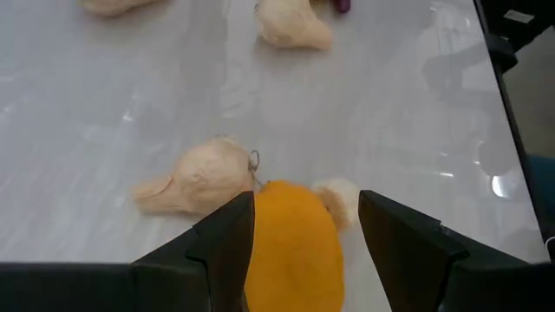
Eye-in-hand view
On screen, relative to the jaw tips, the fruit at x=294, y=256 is lower.
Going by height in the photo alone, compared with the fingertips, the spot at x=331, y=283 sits lower.
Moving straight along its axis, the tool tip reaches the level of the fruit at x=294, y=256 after 0.018 metres.
